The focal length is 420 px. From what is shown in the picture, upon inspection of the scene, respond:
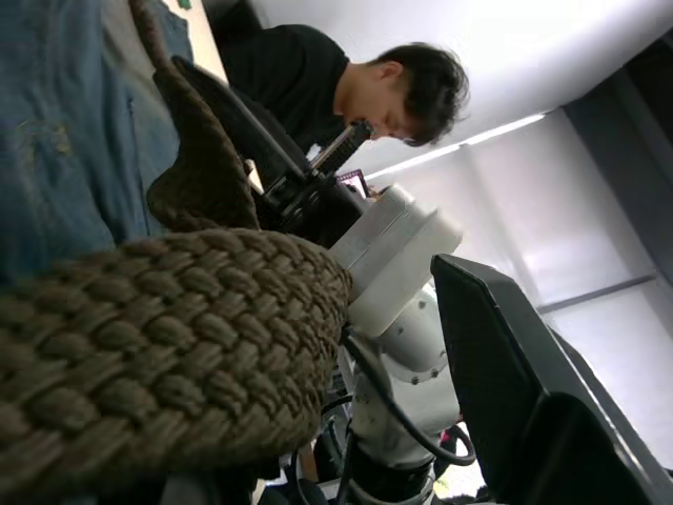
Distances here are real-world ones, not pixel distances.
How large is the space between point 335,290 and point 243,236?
0.033 m

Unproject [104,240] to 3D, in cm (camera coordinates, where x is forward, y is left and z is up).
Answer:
(18.9, 10.6, 0.5)

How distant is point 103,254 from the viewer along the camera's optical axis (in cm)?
6.1

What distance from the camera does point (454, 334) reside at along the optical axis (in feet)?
0.278

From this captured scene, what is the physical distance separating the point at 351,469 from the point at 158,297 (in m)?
0.280

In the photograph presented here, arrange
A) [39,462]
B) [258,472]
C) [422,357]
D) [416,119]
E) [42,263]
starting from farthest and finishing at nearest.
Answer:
[416,119] → [422,357] → [42,263] → [258,472] → [39,462]

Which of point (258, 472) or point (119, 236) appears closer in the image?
point (258, 472)

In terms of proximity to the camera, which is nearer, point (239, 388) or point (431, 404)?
point (239, 388)

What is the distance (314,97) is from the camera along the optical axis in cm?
90.5

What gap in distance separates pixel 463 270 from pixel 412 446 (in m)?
0.219

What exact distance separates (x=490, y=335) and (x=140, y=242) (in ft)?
0.190

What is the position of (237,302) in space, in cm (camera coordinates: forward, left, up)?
(6.2, 1.5, -0.8)

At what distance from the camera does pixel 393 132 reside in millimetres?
942

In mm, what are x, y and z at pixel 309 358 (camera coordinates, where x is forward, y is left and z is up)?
(74, 5, -19)

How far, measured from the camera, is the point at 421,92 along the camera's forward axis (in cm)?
90.1

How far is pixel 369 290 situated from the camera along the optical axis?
135mm

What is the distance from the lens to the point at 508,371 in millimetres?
63

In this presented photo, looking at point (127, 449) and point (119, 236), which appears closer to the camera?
point (127, 449)

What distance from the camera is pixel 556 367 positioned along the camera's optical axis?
60mm

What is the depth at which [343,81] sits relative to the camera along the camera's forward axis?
921 millimetres

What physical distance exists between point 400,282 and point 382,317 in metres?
0.013

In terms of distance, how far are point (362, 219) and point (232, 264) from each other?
0.091 m

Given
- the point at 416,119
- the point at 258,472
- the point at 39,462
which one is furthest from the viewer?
the point at 416,119
